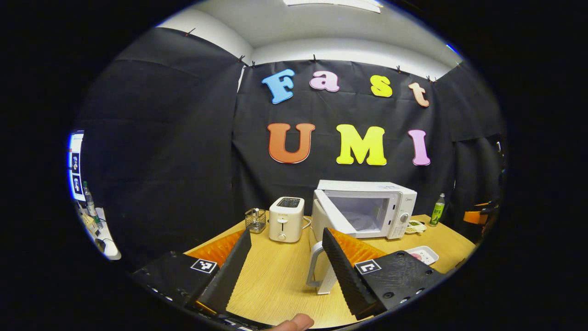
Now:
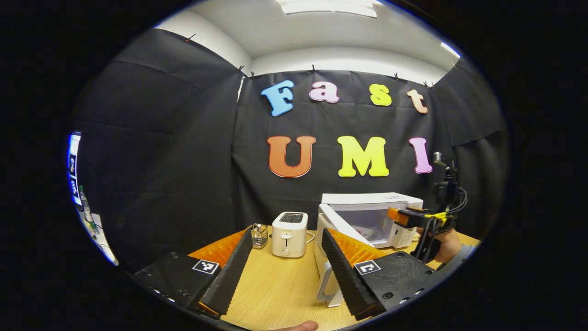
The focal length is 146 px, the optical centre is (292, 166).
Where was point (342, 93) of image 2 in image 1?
[342, 83]
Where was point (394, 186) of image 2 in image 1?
[391, 175]
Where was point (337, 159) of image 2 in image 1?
[336, 147]
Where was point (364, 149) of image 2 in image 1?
[362, 137]
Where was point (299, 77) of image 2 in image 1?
[300, 66]
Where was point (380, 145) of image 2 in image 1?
[378, 135]
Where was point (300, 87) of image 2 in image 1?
[300, 75]
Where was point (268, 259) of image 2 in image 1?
[265, 244]
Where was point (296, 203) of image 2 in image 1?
[294, 189]
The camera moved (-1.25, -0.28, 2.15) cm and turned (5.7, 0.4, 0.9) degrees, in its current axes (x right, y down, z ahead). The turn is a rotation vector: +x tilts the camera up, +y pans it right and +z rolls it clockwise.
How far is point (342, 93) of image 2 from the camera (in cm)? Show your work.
Match in image 1: (342, 83)
Lens distortion: too large to triangulate
Depth by eye ≈ 89.1 cm
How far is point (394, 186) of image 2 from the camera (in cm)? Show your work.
Match in image 1: (391, 175)
Lens distortion: too large to triangulate
Depth by eye ≈ 74.1 cm
